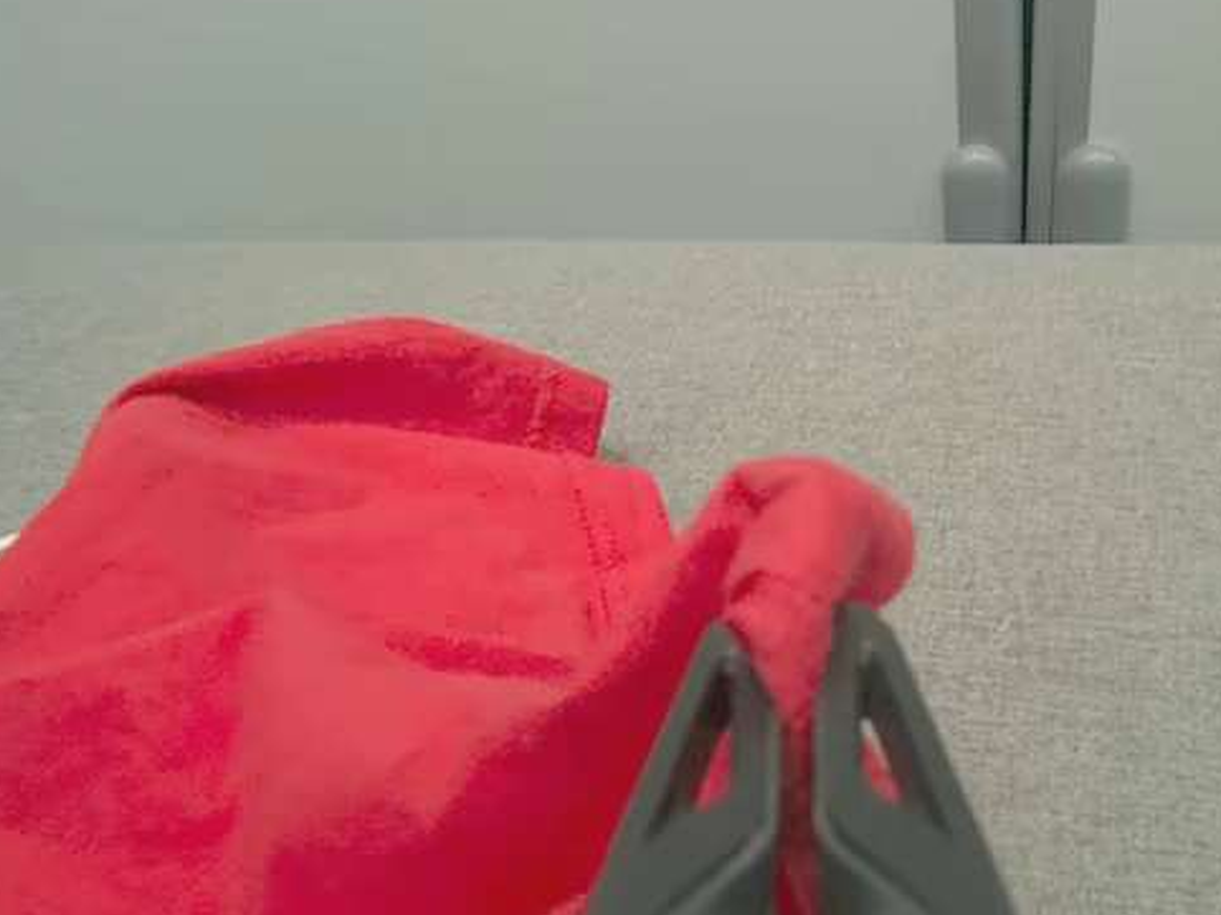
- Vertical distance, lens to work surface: 20 centimetres
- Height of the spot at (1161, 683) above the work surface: 0 centimetres
